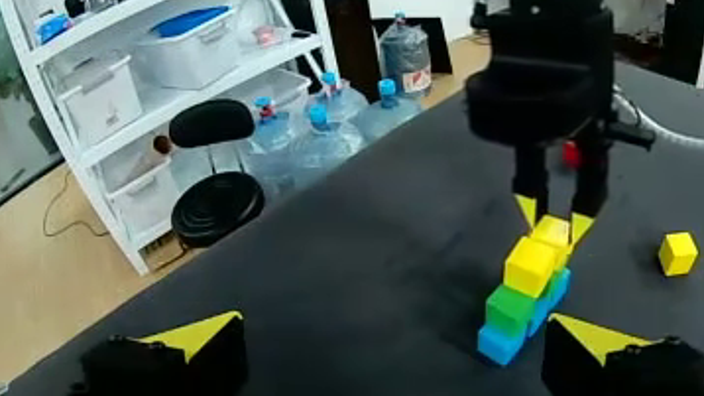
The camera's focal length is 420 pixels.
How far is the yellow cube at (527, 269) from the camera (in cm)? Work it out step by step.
Real size ≈ 4.0 cm
Endpoints: (517, 291), (541, 243)
Apparent size = √((541 − 517)² + (291 − 243)²) = 54 px
Depth = focal length × real size ÷ apparent size = 420 × 4.0 ÷ 54 = 31.1 cm
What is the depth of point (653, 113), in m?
0.581
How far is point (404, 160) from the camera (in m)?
0.567
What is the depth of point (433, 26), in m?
2.203
